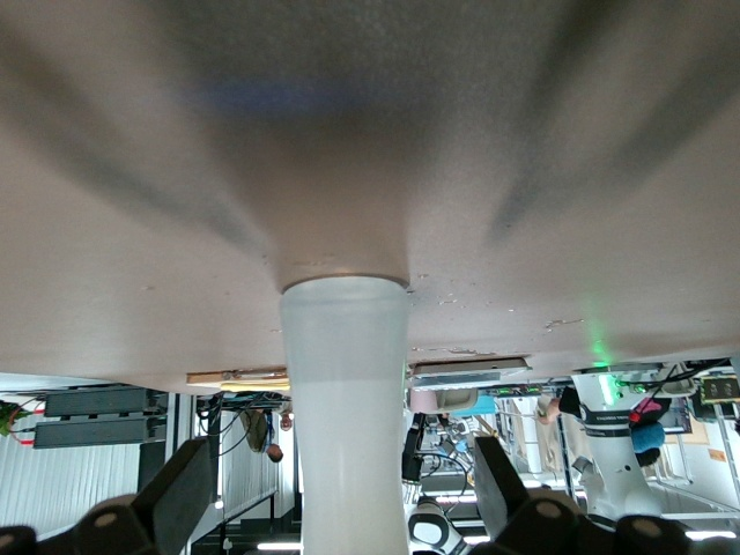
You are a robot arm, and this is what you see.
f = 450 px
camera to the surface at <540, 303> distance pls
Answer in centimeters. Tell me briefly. Roughly 31.7 cm from the viewpoint.
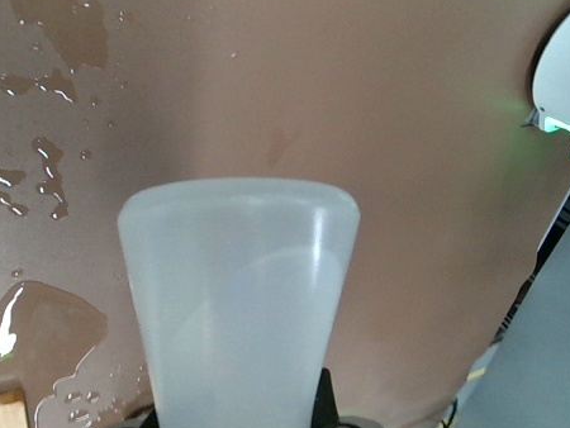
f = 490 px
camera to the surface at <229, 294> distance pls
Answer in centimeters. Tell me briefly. Roughly 11.6 cm from the viewpoint.
